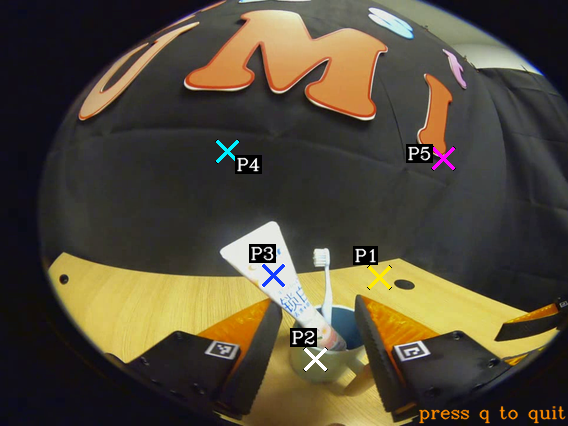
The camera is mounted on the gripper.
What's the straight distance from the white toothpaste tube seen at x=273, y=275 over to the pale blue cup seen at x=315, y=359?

Around 11 cm

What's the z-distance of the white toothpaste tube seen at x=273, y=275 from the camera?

Around 10 cm

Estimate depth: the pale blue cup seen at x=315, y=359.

Around 11 cm

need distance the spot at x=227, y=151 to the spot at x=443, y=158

Around 58 cm

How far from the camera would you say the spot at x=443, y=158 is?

Around 40 cm

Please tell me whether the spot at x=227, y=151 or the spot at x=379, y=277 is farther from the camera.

The spot at x=379, y=277

